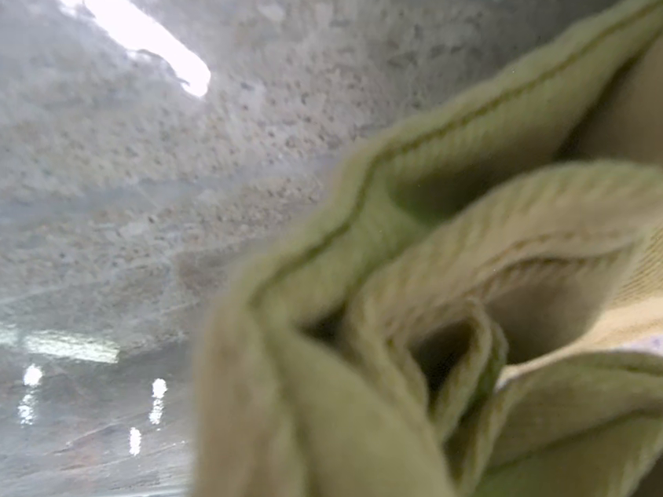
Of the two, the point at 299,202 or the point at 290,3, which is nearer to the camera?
the point at 290,3

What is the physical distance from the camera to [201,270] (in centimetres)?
13.9

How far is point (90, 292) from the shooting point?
137mm

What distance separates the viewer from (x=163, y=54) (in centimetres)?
8.3

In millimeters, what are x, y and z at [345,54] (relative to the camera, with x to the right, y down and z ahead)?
(3, -30, 89)

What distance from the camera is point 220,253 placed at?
134 mm

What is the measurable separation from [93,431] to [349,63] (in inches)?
7.40

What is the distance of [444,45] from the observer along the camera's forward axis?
0.092 metres

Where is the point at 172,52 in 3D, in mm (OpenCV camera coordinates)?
(-22, -27, 83)

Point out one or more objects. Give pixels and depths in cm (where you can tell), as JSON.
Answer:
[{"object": "cloth", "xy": [573, 427]}, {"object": "table", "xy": [3, 184], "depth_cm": 10.0}]

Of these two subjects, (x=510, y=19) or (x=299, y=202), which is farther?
(x=299, y=202)

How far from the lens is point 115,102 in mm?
89

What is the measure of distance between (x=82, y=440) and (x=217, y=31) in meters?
0.195

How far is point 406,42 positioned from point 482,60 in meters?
0.017

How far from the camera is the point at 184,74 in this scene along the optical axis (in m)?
0.087

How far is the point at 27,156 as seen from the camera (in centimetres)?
9.6
